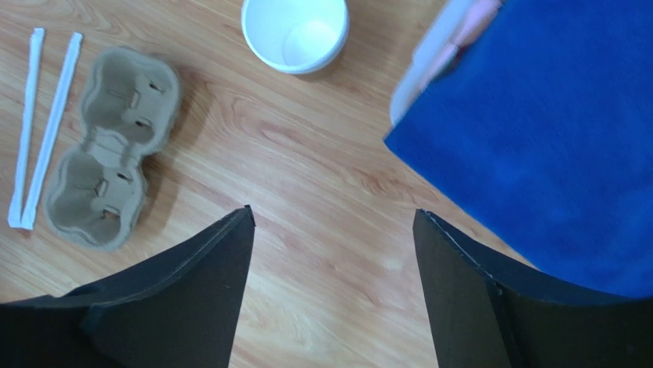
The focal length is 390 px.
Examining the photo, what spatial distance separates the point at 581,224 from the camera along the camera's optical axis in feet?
0.884

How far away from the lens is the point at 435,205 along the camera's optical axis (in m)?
0.406

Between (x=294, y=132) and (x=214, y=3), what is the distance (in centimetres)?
17.5

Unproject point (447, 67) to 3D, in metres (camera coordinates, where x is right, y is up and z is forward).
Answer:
(0.094, 0.091, 0.295)

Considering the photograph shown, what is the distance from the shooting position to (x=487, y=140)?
0.899 feet

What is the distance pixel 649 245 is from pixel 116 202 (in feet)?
1.648

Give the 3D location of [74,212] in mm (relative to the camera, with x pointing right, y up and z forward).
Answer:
(-279, -32, 429)

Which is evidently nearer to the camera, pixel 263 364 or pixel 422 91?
pixel 422 91

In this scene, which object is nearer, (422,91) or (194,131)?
(422,91)

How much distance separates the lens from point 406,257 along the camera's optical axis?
1.348 feet

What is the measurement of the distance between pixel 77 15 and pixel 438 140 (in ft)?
1.480

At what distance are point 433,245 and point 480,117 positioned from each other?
0.602 feet

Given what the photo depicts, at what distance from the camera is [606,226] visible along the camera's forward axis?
26.4 cm

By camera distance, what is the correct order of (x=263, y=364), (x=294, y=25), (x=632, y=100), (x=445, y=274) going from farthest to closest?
(x=263, y=364) → (x=294, y=25) → (x=632, y=100) → (x=445, y=274)

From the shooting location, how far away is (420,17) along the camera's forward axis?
1.320 ft

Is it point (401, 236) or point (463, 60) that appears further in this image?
point (401, 236)

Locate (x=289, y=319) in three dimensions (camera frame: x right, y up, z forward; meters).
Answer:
(-0.041, -0.149, 0.430)

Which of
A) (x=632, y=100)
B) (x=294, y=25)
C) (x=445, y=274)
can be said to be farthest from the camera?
(x=294, y=25)

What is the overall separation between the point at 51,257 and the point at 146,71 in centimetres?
25.7

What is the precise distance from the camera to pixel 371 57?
41.0cm

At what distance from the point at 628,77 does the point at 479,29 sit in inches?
4.29

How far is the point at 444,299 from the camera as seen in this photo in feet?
0.358

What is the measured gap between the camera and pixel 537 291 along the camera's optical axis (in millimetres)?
70
